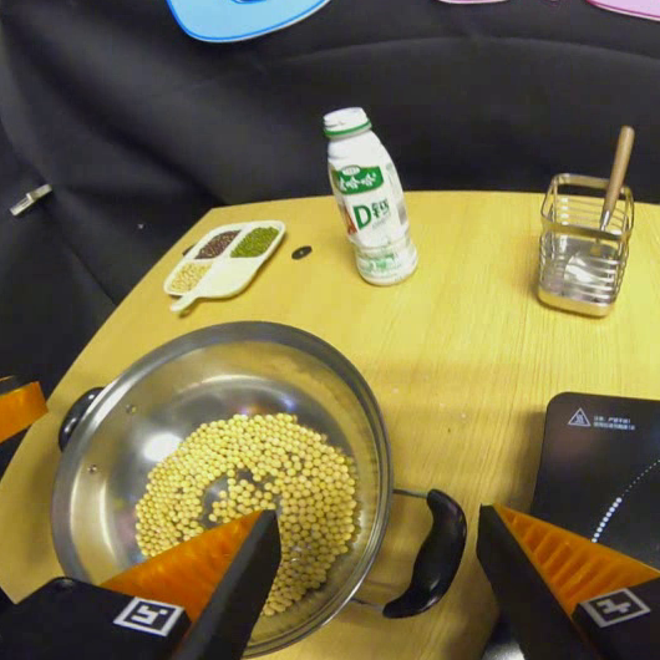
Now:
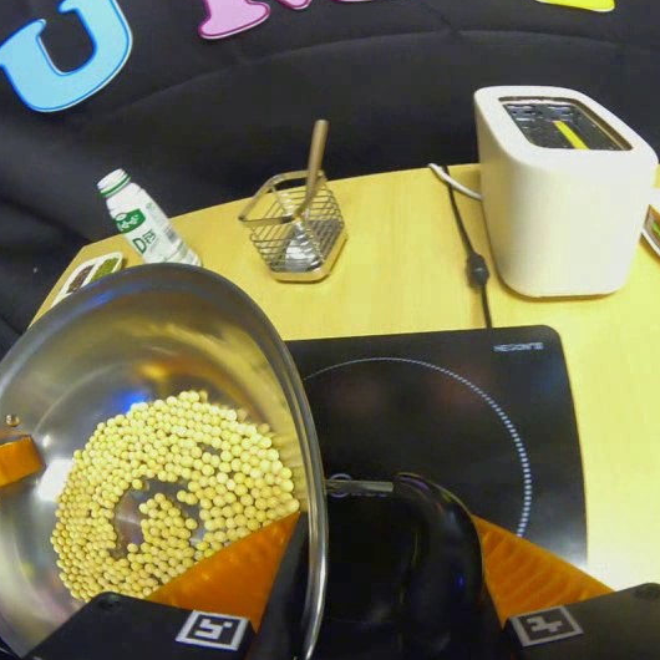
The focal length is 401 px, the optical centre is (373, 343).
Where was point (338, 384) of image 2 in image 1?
out of view
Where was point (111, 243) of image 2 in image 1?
[260, 210]
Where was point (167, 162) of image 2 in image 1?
hidden
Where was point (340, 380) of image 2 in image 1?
out of view
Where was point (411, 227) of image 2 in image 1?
out of view
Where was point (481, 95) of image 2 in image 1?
out of view
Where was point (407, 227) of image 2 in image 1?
out of view
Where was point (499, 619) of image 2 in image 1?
on the gripper
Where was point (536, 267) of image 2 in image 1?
out of view
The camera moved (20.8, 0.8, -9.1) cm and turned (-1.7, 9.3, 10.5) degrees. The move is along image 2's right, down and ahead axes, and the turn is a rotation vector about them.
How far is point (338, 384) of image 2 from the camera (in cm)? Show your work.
Same point in image 1: out of view, so can't triangulate
Depth ≈ 29.1 cm
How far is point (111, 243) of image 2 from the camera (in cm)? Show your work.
Same point in image 1: (260, 210)
Lens distortion: too large to triangulate
Depth ≈ 70.9 cm
